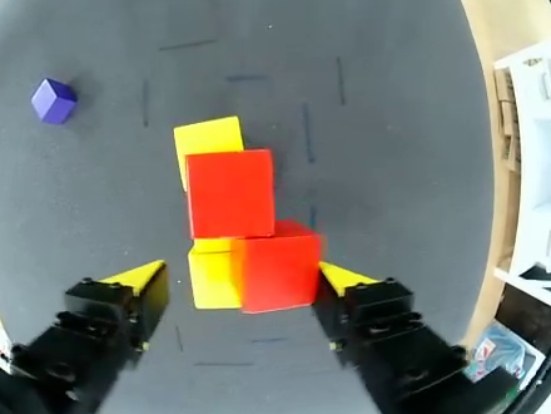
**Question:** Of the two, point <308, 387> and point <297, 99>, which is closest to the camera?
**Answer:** point <297, 99>

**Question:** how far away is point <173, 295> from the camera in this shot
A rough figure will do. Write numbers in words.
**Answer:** twenty-two centimetres

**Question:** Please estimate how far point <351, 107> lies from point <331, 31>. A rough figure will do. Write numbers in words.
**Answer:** seven centimetres

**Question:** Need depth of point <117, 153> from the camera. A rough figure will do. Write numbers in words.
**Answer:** nineteen centimetres

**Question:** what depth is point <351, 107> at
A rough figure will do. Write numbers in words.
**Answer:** twenty centimetres

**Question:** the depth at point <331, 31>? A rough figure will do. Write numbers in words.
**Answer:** nineteen centimetres

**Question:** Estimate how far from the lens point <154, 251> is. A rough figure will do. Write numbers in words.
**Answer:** twenty-one centimetres

